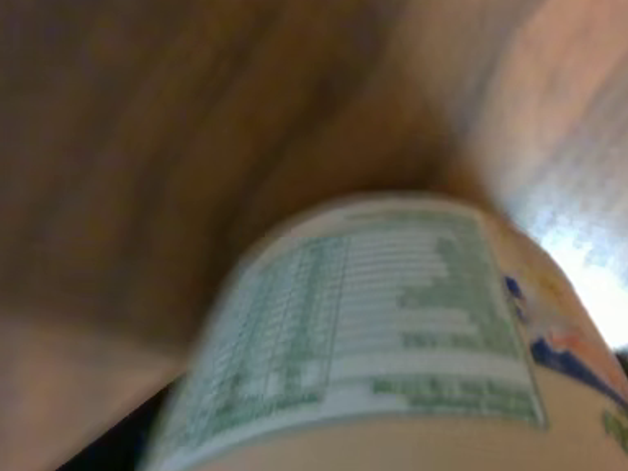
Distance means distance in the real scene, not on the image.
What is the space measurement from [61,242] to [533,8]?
9.5 centimetres

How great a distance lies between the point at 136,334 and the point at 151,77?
2.00 inches

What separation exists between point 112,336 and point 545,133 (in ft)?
0.31

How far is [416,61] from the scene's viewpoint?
0.09 meters

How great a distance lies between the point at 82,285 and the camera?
0.11 m

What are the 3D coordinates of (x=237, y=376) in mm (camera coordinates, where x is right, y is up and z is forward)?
(-9, -17, 67)

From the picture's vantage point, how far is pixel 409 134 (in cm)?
9.7

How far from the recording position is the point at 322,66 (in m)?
0.09

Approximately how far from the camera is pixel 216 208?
0.10 meters

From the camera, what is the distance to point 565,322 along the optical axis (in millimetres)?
69

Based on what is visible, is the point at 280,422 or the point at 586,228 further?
the point at 586,228

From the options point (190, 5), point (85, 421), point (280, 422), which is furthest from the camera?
point (85, 421)

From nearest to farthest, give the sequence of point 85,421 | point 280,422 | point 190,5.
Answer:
point 280,422 < point 190,5 < point 85,421

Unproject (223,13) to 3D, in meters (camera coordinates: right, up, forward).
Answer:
(-0.015, 0.036, 0.089)

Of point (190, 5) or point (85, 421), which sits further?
point (85, 421)

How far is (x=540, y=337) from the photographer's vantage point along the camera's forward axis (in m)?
0.06

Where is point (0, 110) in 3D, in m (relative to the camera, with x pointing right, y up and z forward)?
(-0.051, 0.021, 0.094)

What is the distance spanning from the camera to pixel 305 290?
0.07 metres

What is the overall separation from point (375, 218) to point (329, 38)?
0.105 ft

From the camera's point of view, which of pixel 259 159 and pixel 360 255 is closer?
pixel 360 255

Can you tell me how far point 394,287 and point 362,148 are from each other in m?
0.04

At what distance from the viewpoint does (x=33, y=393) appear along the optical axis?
11.7cm
